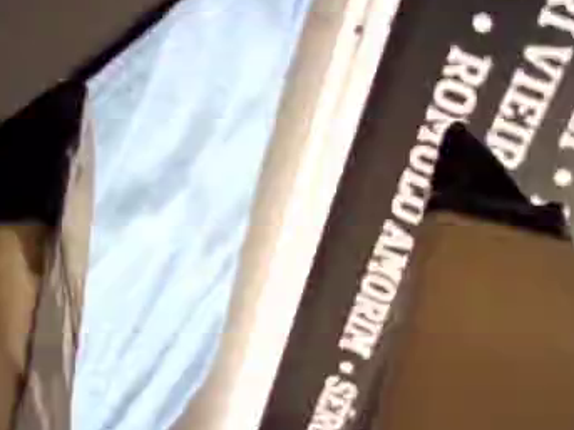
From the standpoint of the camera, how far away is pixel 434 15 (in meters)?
0.592

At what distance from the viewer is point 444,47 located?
60.2cm

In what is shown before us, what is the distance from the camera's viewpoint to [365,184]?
68.3cm

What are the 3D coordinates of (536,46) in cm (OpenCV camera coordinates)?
(16.0, -10.9, 58.1)

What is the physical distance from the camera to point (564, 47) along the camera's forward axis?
0.575 metres

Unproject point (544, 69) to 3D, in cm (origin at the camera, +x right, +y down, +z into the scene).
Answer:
(16.7, -9.5, 58.7)

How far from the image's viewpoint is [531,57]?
0.586 metres

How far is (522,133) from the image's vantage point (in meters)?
0.616

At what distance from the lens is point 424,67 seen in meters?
0.615

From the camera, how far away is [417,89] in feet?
2.052

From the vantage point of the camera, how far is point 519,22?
57.6 centimetres
